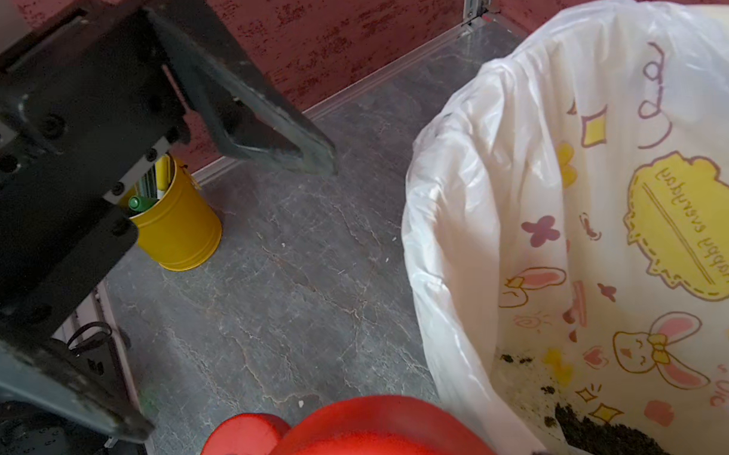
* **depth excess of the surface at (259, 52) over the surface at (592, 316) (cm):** 29.6
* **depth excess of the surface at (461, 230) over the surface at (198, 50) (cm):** 3.1
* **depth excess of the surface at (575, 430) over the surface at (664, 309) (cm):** 6.3
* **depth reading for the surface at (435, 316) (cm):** 14.3
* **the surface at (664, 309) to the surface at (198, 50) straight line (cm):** 33.7
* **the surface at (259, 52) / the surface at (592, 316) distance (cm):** 53.5
